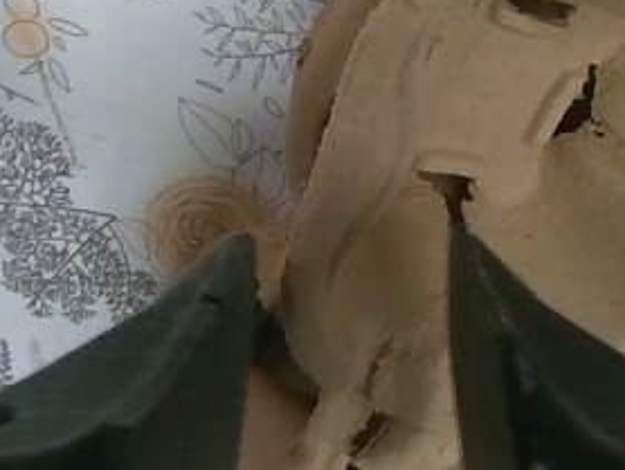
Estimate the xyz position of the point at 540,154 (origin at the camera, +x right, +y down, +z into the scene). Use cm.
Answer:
(5.2, -1.8, 19.8)

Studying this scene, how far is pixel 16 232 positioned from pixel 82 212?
0.02 metres

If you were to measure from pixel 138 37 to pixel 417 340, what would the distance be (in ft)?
0.39

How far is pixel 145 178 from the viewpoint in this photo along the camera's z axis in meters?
0.27

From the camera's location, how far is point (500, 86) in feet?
0.60

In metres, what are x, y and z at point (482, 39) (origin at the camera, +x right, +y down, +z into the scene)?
(0.034, -0.039, 0.174)

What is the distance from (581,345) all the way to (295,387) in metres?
0.10

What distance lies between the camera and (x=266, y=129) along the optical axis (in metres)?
0.25

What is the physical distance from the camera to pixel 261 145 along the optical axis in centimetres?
25.6

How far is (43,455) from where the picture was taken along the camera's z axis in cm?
5.7

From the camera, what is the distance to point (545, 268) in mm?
197

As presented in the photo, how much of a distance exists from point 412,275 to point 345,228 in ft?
0.07

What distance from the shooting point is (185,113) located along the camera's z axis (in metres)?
0.25

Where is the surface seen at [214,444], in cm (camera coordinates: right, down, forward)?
(-1.1, 2.4, 10.8)

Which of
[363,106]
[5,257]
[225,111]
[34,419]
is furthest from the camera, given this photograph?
[5,257]

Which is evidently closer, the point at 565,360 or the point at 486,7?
the point at 565,360

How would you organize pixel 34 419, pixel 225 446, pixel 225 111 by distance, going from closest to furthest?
pixel 34 419, pixel 225 446, pixel 225 111

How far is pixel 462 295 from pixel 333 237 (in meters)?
0.04

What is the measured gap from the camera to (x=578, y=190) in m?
0.20

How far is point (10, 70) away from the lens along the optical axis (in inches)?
9.87

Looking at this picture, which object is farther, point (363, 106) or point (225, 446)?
point (363, 106)

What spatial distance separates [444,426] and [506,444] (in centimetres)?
9.9

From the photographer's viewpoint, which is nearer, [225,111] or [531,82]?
[531,82]
